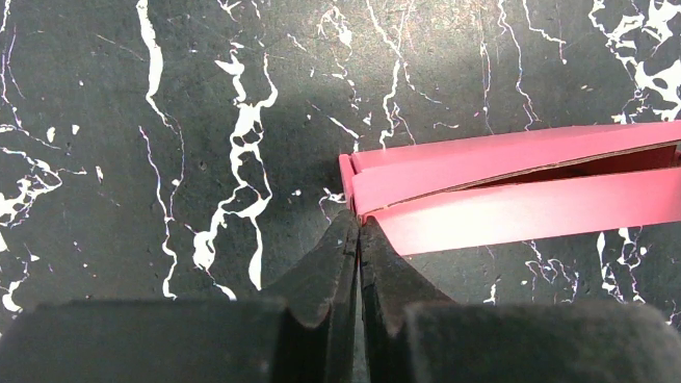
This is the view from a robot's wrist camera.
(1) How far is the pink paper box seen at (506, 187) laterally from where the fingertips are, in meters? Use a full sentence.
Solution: Lining my fingers up with the pink paper box seen at (506, 187) takes a sideways move of 0.050 meters to the right.
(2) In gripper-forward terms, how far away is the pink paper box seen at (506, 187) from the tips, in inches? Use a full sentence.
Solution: The approach-axis offset between the TCP and the pink paper box seen at (506, 187) is 0.4 inches.
